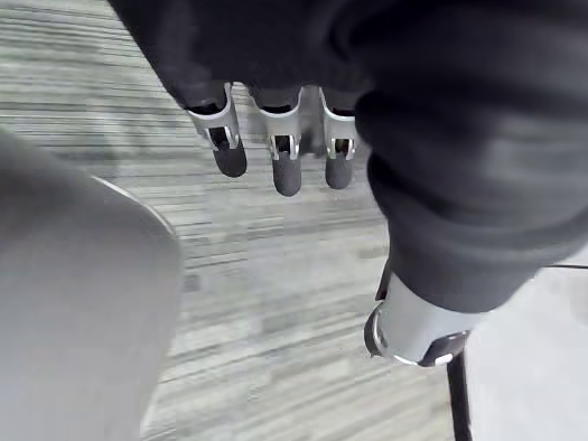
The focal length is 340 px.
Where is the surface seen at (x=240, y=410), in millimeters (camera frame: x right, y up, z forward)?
(-91, -324, 580)

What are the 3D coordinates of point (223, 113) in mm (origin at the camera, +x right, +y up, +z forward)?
(-25, 38, 128)

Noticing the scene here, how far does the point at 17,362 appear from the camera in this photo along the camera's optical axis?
0.13 meters

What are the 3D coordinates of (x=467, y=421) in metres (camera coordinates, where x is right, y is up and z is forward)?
(0.435, -0.506, 0.801)

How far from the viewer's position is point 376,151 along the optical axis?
0.225 ft

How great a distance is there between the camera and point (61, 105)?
0.47 m

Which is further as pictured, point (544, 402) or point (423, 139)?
point (544, 402)

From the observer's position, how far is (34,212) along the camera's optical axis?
0.476 ft

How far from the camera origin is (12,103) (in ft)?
1.47

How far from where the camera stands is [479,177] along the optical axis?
0.178 feet

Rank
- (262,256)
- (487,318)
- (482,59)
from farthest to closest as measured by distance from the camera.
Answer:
(487,318)
(262,256)
(482,59)

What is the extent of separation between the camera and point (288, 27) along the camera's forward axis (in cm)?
6.5

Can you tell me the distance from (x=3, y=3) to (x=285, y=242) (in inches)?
18.42

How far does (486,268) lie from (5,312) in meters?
0.15

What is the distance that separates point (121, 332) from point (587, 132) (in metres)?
0.18

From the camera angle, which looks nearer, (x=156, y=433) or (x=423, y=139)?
(x=423, y=139)

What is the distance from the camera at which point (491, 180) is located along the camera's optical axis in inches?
2.12

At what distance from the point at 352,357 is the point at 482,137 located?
2.258ft

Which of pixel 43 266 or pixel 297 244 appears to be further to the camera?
pixel 297 244

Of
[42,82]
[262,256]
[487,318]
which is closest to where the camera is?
[42,82]

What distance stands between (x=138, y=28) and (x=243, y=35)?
24 mm

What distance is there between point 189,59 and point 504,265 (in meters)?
0.09

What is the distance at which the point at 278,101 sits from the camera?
0.413 ft
